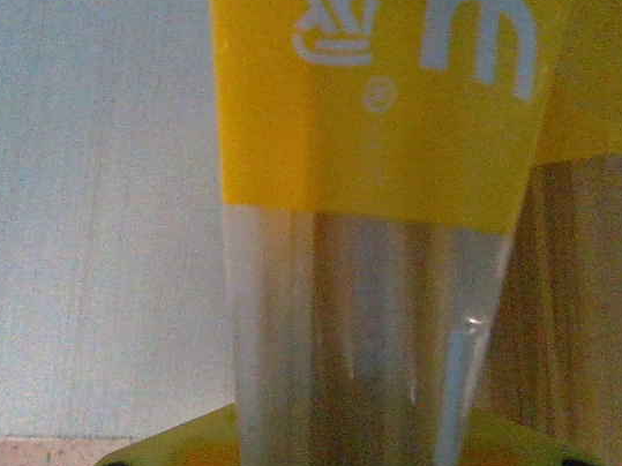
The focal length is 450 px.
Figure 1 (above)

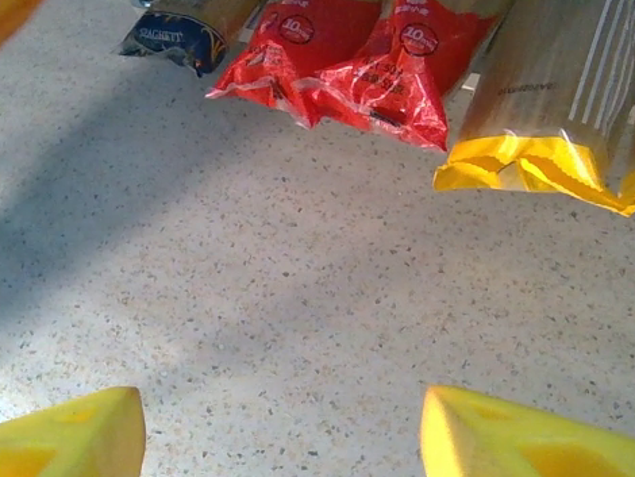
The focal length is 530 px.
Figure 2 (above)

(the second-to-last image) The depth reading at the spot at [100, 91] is 13.4 centimeters.
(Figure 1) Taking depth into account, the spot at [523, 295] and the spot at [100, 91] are 13.5 centimeters apart.
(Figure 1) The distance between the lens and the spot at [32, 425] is 11.9 centimeters.
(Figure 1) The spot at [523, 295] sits 12.6 centimeters from the camera.
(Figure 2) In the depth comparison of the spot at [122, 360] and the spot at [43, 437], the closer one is the spot at [43, 437].
